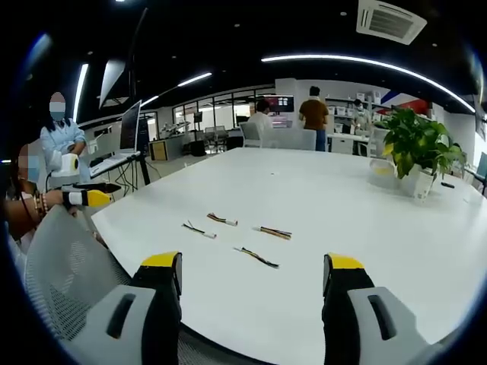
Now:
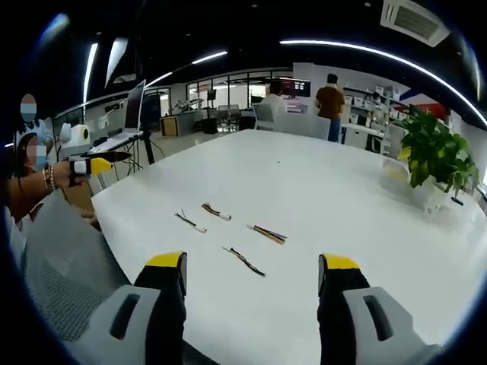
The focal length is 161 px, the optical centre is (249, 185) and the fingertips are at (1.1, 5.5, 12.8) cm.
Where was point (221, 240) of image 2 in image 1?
[231, 242]
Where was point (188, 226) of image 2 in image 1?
[197, 233]
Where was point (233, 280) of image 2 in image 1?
[249, 274]
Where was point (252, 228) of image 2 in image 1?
[259, 229]
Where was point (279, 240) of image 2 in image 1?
[286, 236]
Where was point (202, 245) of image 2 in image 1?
[213, 249]
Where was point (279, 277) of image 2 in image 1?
[290, 267]
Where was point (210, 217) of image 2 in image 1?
[216, 224]
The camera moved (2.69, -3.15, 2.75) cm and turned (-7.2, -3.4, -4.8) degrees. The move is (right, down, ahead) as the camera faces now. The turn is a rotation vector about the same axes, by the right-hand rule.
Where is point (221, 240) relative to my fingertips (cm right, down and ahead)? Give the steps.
In image 1: (231, 242)
Lens distortion: small
With the camera's turn undone = (231, 242) rotated by (7.2, 3.4, 4.8) degrees = (237, 219)
Parallax in y = 219 − 240 = -21 px
Pixels from centre = 219 − 185 = 34 px
Depth = (focal length × move down − pixels from centre × move ahead) ÷ parallax = (161 × (-3.15) − 34 × 2.75) ÷ (-21) = (-507.15 − 93.5) ÷ (-21) = -600.65 ÷ (-21) = 28.6 cm
Right of the camera ≈ -5.3 cm
Down from the camera ≈ 10.3 cm
Offset = (right, down, depth) − fingertips = (-5.3, 10.3, 28.6) − (1.1, 5.5, 12.8) = (-6.4, 4.8, 15.8) cm
Would closing now pinch that exact spot? no
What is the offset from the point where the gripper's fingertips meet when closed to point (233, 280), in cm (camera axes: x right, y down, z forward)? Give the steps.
In image 1: (249, 274)
Lens distortion: noticeable, but triangulation still works here
With the camera's turn undone = (249, 274) rotated by (7.2, 3.4, 4.8) degrees = (252, 249)
Parallax in y = 249 − 280 = -31 px
Pixels from centre = 249 − 185 = 64 px
Depth = (focal length × move down − pixels from centre × move ahead) ÷ parallax = (161 × (-3.15) − 64 × 2.75) ÷ (-31) = (-507.15 − 176) ÷ (-31) = -683.15 ÷ (-31) = 22.0 cm
Right of the camera ≈ -2.4 cm
Down from the camera ≈ 14.8 cm
Offset = (right, down, depth) − fingertips = (-2.4, 14.8, 22.0) − (1.1, 5.5, 12.8) = (-3.5, 9.3, 9.2) cm
Would closing now pinch that exact spot? no
